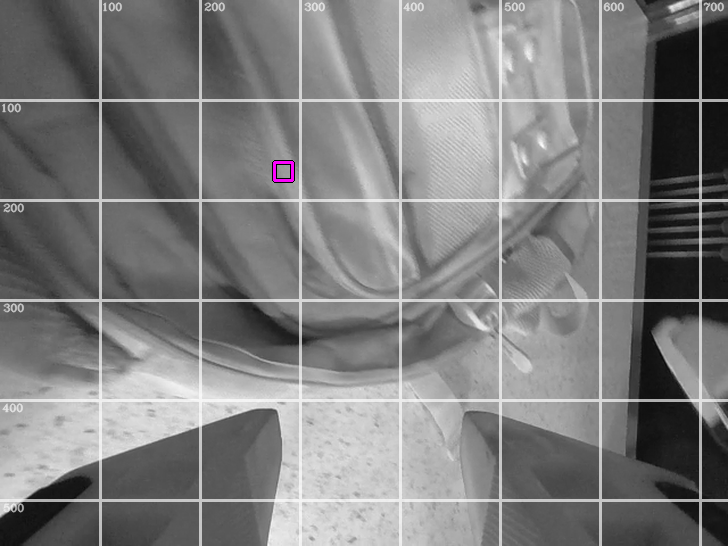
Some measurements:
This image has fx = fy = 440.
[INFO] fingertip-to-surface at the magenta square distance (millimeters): 96
